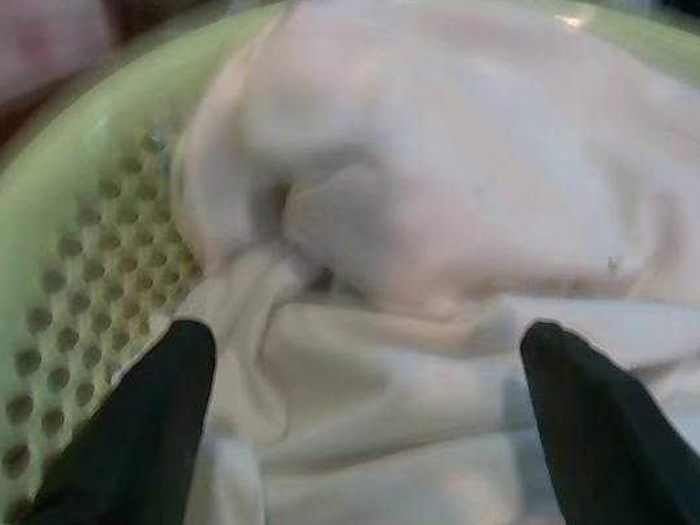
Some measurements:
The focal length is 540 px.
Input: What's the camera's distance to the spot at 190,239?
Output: Roughly 0.158 m.
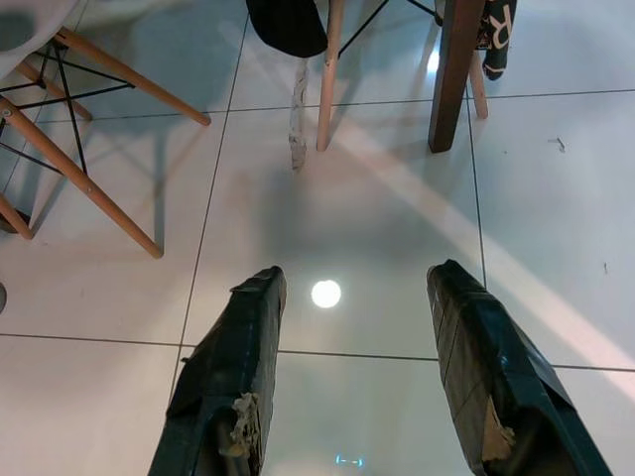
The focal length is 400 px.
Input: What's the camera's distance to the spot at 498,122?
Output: Roughly 0.820 m.
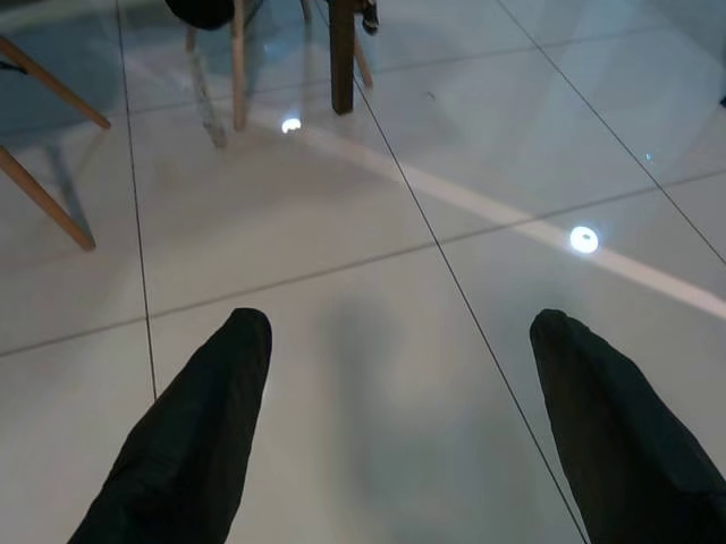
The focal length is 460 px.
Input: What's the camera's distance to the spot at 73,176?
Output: Roughly 0.950 m.
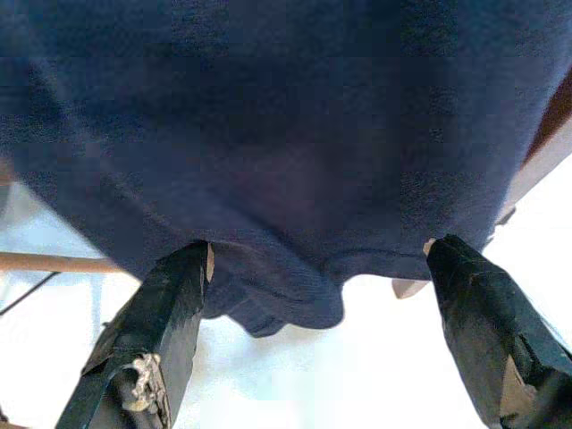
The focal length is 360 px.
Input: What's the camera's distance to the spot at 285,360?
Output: Roughly 0.608 m.
